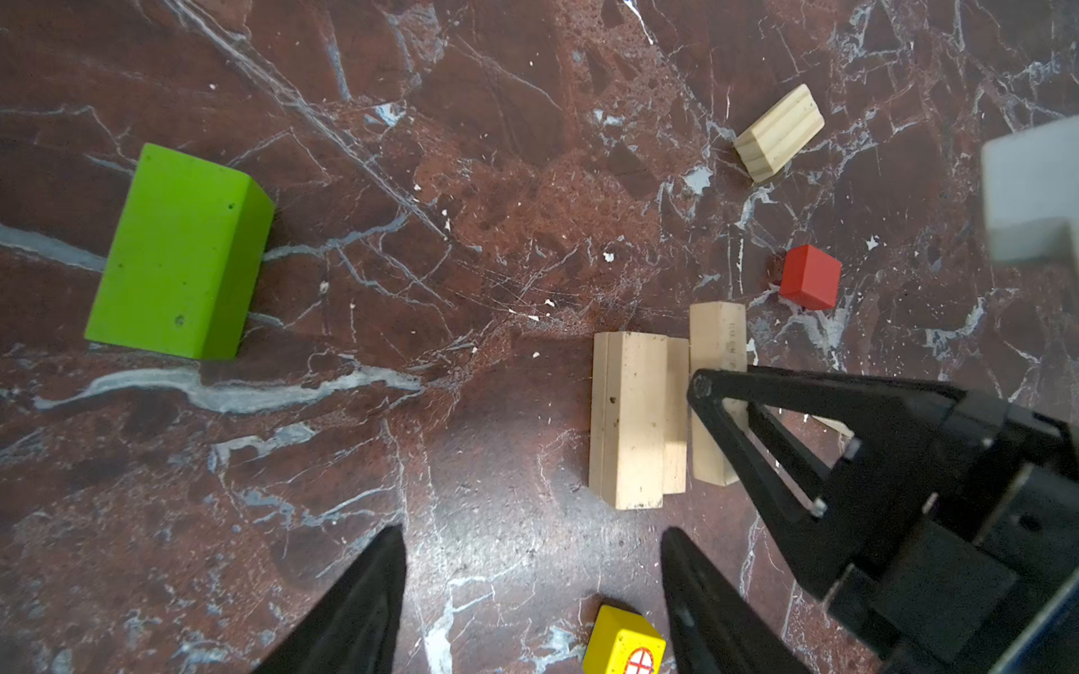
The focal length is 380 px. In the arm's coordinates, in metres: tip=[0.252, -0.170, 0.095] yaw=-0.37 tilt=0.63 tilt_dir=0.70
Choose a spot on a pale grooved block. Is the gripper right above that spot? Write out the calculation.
Pale grooved block: pixel (766, 146)
Where the gripper would land: (471, 468)
Gap right in the picture ≈ 0.172 m
Gap up in the picture ≈ 0.167 m
Picture right, in the arm's axes = (cos(yaw), sin(yaw)) = (cos(-0.37), sin(-0.37)) = (0.932, -0.362)
Picture up, in the arm's axes = (-sin(yaw), cos(yaw)) = (0.362, 0.932)
Move = gap right × picture right + gap up × picture up = 0.172 × (0.932, -0.362) + 0.167 × (0.362, 0.932) = (0.221, 0.093) m
Target = tip + move = (0.252, -0.170) + (0.221, 0.093) = (0.473, -0.077) m
Distance to move = √(0.221² + 0.093²) = 0.240 m
Lined up (within 0.02 m)? 0.240 ≥ 0.02, so no
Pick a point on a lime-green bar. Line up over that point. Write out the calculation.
Lime-green bar: pixel (185, 256)
Where the gripper would land: (471, 468)
Gap right in the picture ≈ -0.100 m
Gap up in the picture ≈ 0.079 m
Picture right, in the arm's axes = (cos(yaw), sin(yaw)) = (cos(-0.37), sin(-0.37)) = (0.932, -0.362)
Picture up, in the arm's axes = (-sin(yaw), cos(yaw)) = (0.362, 0.932)
Move = gap right × picture right + gap up × picture up = -0.100 × (0.932, -0.362) + 0.079 × (0.362, 0.932) = (-0.065, 0.110) m
Target = tip + move = (0.252, -0.170) + (-0.065, 0.110) = (0.187, -0.060) m
Distance to move = √((-0.065)² + 0.110²) = 0.128 m
Lined up already (within 0.02 m)? 0.128 ≥ 0.02, so no
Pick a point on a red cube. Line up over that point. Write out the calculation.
Red cube: pixel (811, 272)
Where the gripper would land: (471, 468)
Gap right in the picture ≈ 0.206 m
Gap up in the picture ≈ 0.097 m
Picture right, in the arm's axes = (cos(yaw), sin(yaw)) = (cos(-0.37), sin(-0.37)) = (0.932, -0.362)
Picture up, in the arm's axes = (-sin(yaw), cos(yaw)) = (0.362, 0.932)
Move = gap right × picture right + gap up × picture up = 0.206 × (0.932, -0.362) + 0.097 × (0.362, 0.932) = (0.227, 0.016) m
Target = tip + move = (0.252, -0.170) + (0.227, 0.016) = (0.479, -0.154) m
Distance to move = √(0.227² + 0.016²) = 0.228 m
Lined up already (within 0.02 m)? 0.228 ≥ 0.02, so no
